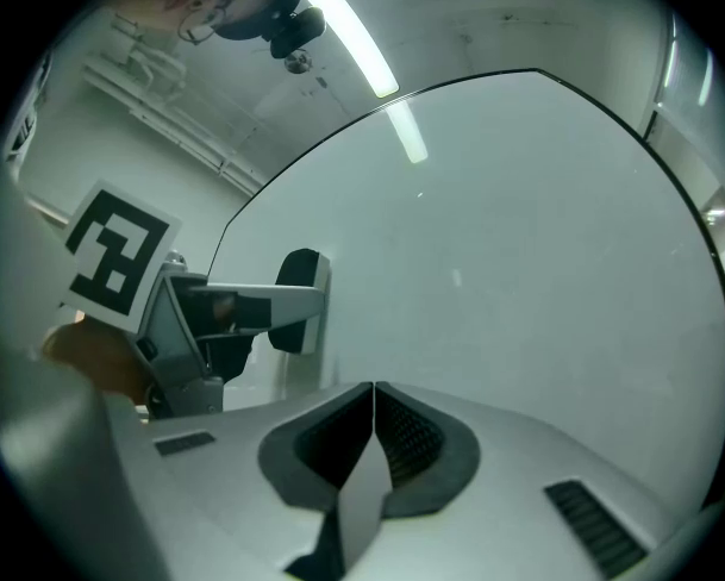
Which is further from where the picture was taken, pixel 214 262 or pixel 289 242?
pixel 214 262

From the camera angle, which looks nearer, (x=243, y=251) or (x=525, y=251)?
(x=525, y=251)

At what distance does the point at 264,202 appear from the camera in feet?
1.42

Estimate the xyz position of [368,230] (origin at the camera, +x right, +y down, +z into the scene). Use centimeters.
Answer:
(0.6, -6.5, 19.0)

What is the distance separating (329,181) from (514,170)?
0.853 feet

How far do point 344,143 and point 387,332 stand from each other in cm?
36.7

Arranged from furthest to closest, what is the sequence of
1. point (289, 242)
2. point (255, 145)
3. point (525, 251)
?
point (255, 145) → point (289, 242) → point (525, 251)

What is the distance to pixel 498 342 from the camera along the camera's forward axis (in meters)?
0.10

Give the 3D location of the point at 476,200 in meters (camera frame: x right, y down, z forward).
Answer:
(0.100, -0.080, 0.134)

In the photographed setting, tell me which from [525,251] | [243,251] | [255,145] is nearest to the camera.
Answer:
[525,251]

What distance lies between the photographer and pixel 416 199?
169 millimetres

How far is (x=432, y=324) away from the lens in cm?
12.7

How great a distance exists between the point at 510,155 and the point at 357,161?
8.33 inches

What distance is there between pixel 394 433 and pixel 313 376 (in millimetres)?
116

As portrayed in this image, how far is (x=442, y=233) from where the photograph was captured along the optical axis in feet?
0.47

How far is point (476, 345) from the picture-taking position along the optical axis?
0.11 meters

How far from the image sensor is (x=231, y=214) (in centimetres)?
162.7

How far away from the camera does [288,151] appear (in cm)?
182.6

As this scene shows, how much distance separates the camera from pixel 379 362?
14.0 cm

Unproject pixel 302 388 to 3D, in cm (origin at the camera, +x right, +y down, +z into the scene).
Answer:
(-6.5, 10.5, 17.5)

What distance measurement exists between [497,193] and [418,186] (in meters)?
0.08

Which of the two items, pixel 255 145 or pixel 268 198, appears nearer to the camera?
pixel 268 198

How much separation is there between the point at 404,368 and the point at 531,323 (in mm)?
96
